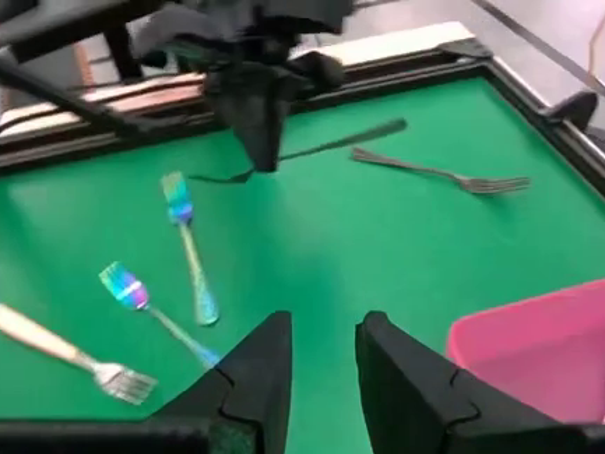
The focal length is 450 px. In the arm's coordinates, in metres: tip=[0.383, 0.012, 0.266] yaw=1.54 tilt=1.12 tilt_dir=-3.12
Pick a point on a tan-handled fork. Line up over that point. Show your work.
Tan-handled fork: at (127, 384)
Spot straight below the gripper: below the picture
Offset right in the picture ≈ -0.175 m
Offset up in the picture ≈ 0.125 m
Picture right, in the arm's axes = (cos(yaw), sin(yaw)) = (cos(1.54), sin(1.54)) = (0.031, 1.000)
Picture up, in the arm's axes = (-sin(yaw), cos(yaw)) = (-1.000, 0.031)
Move = offset right × picture right + offset up × picture up = -0.175 × (0.031, 1.000) + 0.125 × (-1.000, 0.031) = (-0.130, -0.171) m
New position = tip + move = (0.383, 0.012) + (-0.130, -0.171) = (0.253, -0.159) m
Distance to move = √((-0.130)² + (-0.171)²) = 0.215 m
Lined up to begin with (within 0.02 m)? 0.215 ≥ 0.02, so no
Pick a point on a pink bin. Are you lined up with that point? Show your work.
Pink bin: at (537, 347)
Spot straight below the gripper: below the picture
Offset right in the picture ≈ 0.171 m
Offset up in the picture ≈ 0.139 m
Picture right, in the arm's axes = (cos(yaw), sin(yaw)) = (cos(1.54), sin(1.54)) = (0.031, 1.000)
Picture up, in the arm's axes = (-sin(yaw), cos(yaw)) = (-1.000, 0.031)
Move = offset right × picture right + offset up × picture up = 0.171 × (0.031, 1.000) + 0.139 × (-1.000, 0.031) = (-0.134, 0.175) m
New position = tip + move = (0.383, 0.012) + (-0.134, 0.175) = (0.249, 0.187) m
Distance to move = √((-0.134)² + 0.175²) = 0.220 m
Lined up (within 0.02 m)? 0.220 ≥ 0.02, so no
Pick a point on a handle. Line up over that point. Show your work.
Handle: at (18, 327)
Spot straight below the gripper: below the picture
Offset right in the picture ≈ -0.291 m
Offset up in the picture ≈ 0.182 m
Picture right, in the arm's axes = (cos(yaw), sin(yaw)) = (cos(1.54), sin(1.54)) = (0.031, 1.000)
Picture up, in the arm's axes = (-sin(yaw), cos(yaw)) = (-1.000, 0.031)
Move = offset right × picture right + offset up × picture up = -0.291 × (0.031, 1.000) + 0.182 × (-1.000, 0.031) = (-0.191, -0.285) m
New position = tip + move = (0.383, 0.012) + (-0.191, -0.285) = (0.192, -0.273) m
Distance to move = √((-0.191)² + (-0.285)²) = 0.343 m
Lined up to begin with (within 0.02 m)? 0.343 ≥ 0.02, so no
